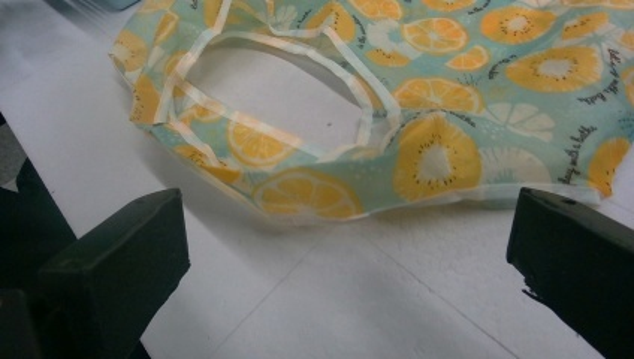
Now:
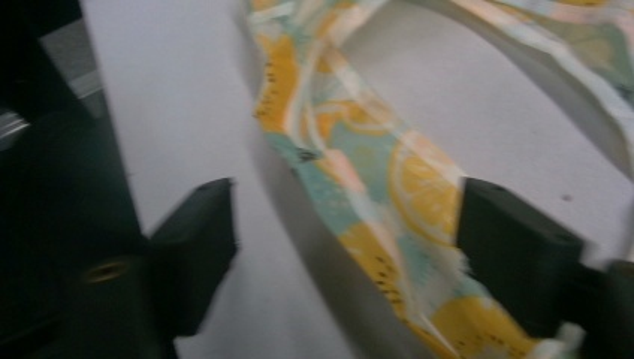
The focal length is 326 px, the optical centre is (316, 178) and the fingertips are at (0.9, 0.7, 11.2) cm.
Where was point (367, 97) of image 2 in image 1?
[204, 100]
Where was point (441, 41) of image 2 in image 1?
[255, 64]
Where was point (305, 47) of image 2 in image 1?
[160, 80]
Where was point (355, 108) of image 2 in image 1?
[199, 108]
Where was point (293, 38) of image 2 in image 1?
[149, 75]
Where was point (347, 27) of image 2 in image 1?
[186, 65]
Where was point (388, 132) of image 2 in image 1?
[222, 116]
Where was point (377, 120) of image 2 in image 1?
[214, 111]
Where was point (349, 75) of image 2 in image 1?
[193, 92]
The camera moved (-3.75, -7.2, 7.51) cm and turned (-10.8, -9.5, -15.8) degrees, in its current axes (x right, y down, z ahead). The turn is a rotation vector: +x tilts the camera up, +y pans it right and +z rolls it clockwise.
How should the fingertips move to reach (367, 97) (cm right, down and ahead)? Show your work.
In image 1: (204, 100)
Lens distortion: small
Without the rotation = (204, 100) rotated by (10.8, 9.5, 15.8) degrees = (290, 14)
Disparity in y = 14 - 97 = -83 px
Pixels from centre = 14 - 178 = -164 px
Depth = (focal length * move down - pixels from centre * move ahead) / disparity = (326 * (-7.2) - (-164) * 7.51) / (-83) = (-2347.2 - (-1231.64)) / (-83) = -1115.56 / (-83) = 13.4 cm
Right of the camera = (x - centre x) * depth / focal length = (367 - 316) * 13.4 / 326 = 2.1 cm
Down from the camera = (y - centre y) * depth / focal length = (97 - 178) * 13.4 / 326 = -3.3 cm
Offset = (right, down, depth) - fingertips = (2.1, -3.3, 13.4) - (0.9, 0.7, 11.2) = (1.2, -4.0, 2.2) cm
If I closed now, would that point be between the fingertips? no
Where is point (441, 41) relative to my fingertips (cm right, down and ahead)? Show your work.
In image 1: (255, 64)
Lens distortion: small
Without the rotation = (255, 64) rotated by (10.8, 9.5, 15.8) degrees = (351, -15)
Disparity in x = 351 - 441 = -90 px
Pixels from centre = 351 - 316 = 35 px
Depth = (focal length * move right - pixels from centre * move ahead) / disparity = (326 * (-3.75) - 35 * 7.51) / (-90) = (-1222.5 - 262.85) / (-90) = -1485.35 / (-90) = 16.5 cm
Right of the camera ~ 6.4 cm
Down from the camera ~ -7.0 cm
Offset = (right, down, depth) - fingertips = (6.4, -7.0, 16.5) - (0.9, 0.7, 11.2) = (5.5, -7.7, 5.3) cm
If I closed now, would that point be between the fingertips? no
